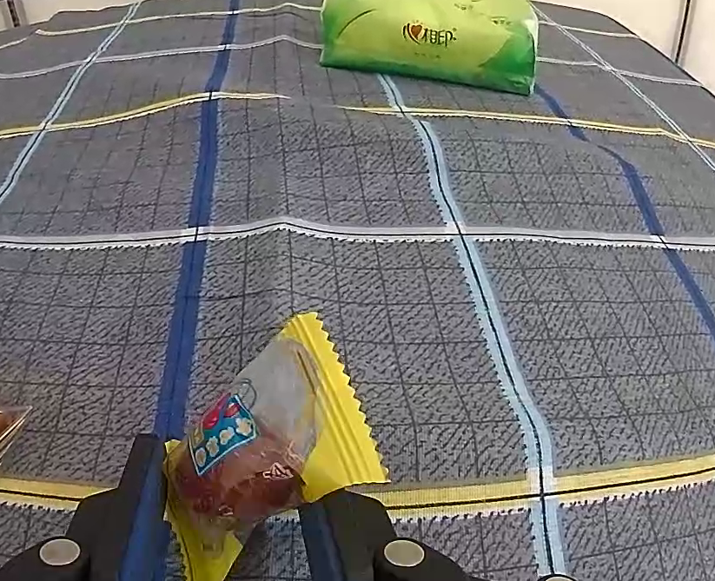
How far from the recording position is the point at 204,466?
94mm

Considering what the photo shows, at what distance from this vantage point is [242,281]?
0.183 meters

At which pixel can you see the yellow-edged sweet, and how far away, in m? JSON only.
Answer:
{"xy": [257, 450], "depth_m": 0.093}

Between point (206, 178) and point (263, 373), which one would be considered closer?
point (263, 373)

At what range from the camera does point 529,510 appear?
13.2 centimetres

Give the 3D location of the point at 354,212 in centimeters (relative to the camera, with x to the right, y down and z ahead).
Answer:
(-0.1, -3.2, 21.6)

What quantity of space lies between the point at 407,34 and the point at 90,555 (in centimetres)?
31.1

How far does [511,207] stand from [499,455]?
12.0 cm

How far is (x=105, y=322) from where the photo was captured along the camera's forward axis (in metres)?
0.166

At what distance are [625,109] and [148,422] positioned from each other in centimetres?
35.2

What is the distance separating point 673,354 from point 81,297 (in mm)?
220

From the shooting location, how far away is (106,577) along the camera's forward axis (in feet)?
0.208

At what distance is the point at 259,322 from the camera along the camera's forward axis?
6.70 inches

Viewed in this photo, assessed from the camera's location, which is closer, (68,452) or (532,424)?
(68,452)

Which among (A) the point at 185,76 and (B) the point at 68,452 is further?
(A) the point at 185,76

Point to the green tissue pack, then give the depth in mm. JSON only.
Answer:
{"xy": [431, 29], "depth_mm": 294}

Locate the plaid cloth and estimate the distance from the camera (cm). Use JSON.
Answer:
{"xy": [487, 333], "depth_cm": 17.6}

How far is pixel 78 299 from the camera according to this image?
6.80 inches

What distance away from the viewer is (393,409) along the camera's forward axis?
151 millimetres

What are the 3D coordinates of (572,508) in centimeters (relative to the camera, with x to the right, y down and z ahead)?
(6.3, 5.8, 13.3)
